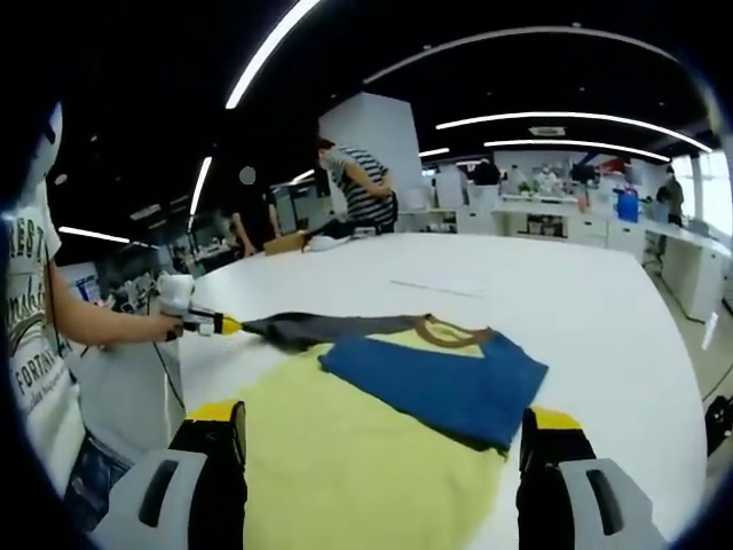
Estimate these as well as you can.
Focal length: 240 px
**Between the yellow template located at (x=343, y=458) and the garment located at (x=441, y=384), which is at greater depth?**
the garment

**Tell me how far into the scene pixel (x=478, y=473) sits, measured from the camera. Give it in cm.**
around 16.5 cm

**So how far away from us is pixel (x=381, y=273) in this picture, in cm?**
around 74.7 cm

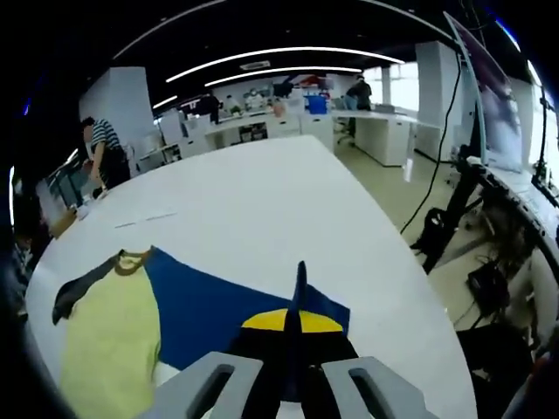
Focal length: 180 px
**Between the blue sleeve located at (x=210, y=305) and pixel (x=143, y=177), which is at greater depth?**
pixel (x=143, y=177)

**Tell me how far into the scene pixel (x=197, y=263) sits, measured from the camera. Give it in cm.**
around 26.2 cm

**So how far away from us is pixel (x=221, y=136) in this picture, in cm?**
around 252.7 cm

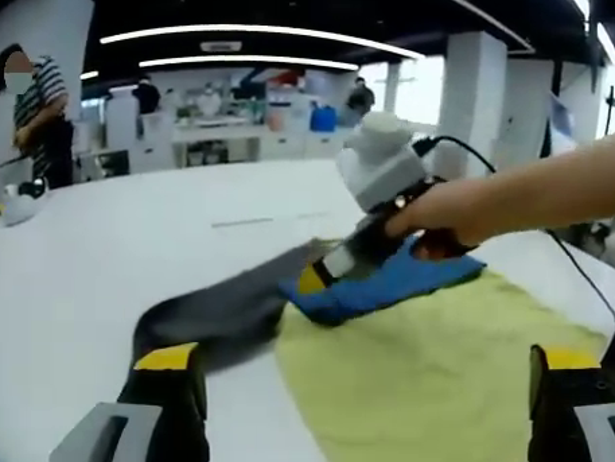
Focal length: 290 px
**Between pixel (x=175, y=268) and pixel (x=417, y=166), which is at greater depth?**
pixel (x=175, y=268)

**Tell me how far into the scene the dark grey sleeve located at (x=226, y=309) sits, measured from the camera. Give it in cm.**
around 32.0 cm

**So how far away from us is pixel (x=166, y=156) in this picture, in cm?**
around 214.6 cm

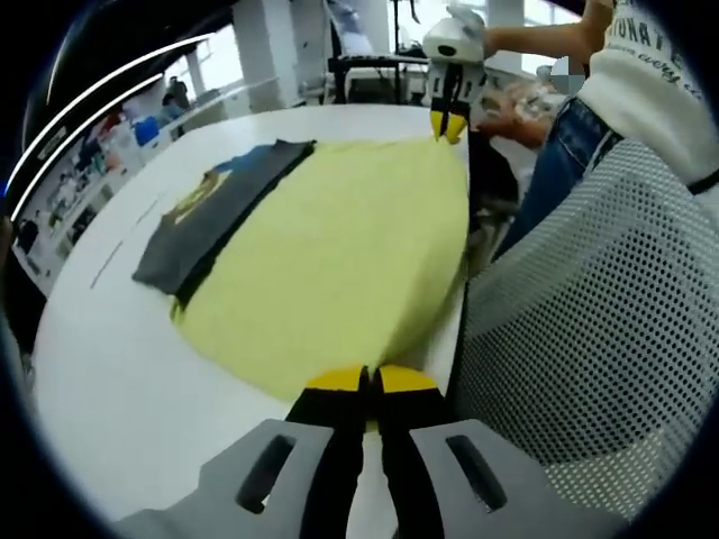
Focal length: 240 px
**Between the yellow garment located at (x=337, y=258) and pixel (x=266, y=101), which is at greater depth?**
pixel (x=266, y=101)

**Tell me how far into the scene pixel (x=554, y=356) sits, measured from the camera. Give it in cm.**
around 8.7 cm

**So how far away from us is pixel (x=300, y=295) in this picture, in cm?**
around 18.1 cm

